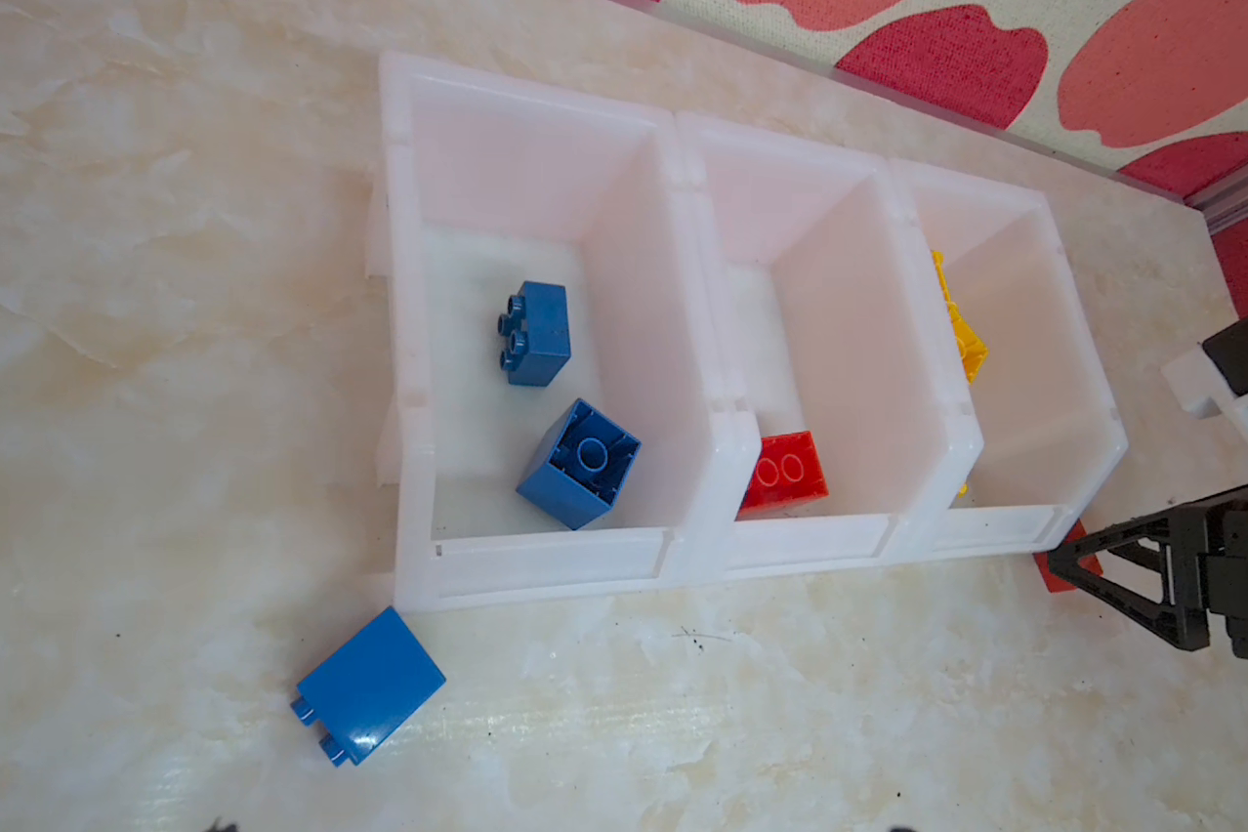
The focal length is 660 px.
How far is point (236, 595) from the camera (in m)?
0.241
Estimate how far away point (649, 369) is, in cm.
27.9
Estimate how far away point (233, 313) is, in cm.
26.8
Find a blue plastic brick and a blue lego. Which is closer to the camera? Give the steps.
Blue plastic brick: at (373, 683), depth ~ 22.1 cm
Blue lego: at (536, 353), depth ~ 27.6 cm
Depths: 22.1 < 27.6
Answer: blue plastic brick
